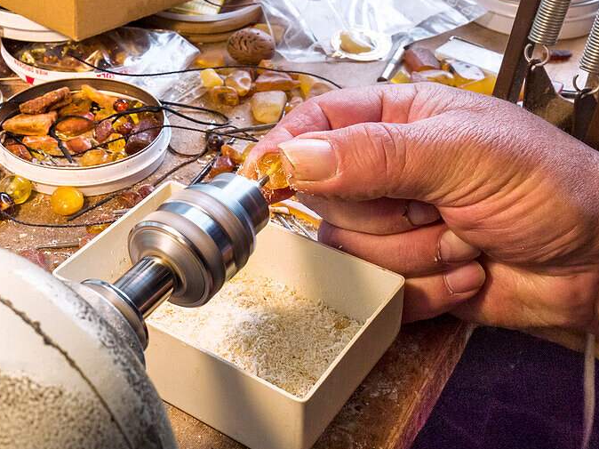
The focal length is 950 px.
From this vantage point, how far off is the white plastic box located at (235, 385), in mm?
I'd say 399 mm.
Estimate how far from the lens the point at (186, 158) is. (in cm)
Maybe 57.3 cm.
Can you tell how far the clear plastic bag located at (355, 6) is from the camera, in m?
Around 0.729 m.
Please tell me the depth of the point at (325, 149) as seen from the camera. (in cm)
About 43.0 cm from the camera.
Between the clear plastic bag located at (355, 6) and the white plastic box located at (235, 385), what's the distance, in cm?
Estimated: 40.2 cm.
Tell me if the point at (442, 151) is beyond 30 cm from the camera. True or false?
True
